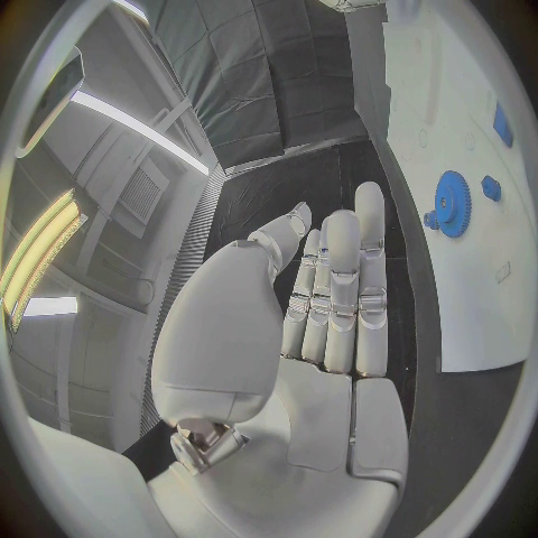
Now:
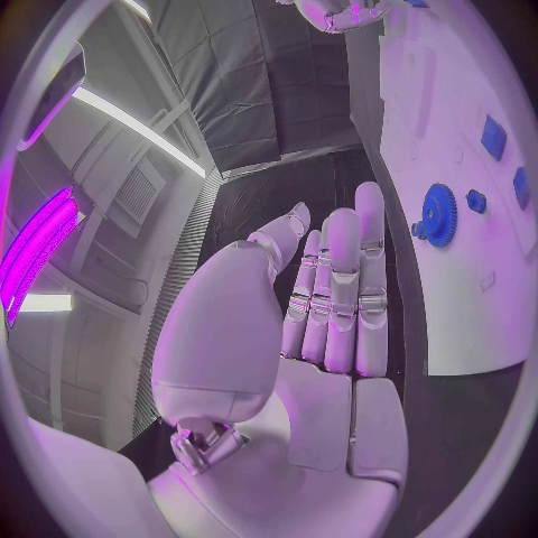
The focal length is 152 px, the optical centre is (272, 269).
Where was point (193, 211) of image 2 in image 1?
[197, 209]
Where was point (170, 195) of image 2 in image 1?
[174, 194]
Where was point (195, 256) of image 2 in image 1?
[200, 254]
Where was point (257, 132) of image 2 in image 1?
[259, 127]
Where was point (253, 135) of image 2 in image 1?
[256, 130]
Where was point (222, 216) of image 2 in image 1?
[226, 213]
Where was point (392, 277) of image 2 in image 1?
[400, 270]
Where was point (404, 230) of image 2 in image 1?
[414, 221]
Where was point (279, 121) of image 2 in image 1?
[282, 115]
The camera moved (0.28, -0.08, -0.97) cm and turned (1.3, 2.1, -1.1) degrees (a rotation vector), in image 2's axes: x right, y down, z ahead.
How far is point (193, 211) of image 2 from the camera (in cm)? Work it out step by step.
In image 1: (197, 209)
Lens distortion: too large to triangulate
Depth: about 154.1 cm
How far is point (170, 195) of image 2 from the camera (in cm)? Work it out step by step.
In image 1: (174, 194)
Lens distortion: too large to triangulate
Depth: about 163.0 cm
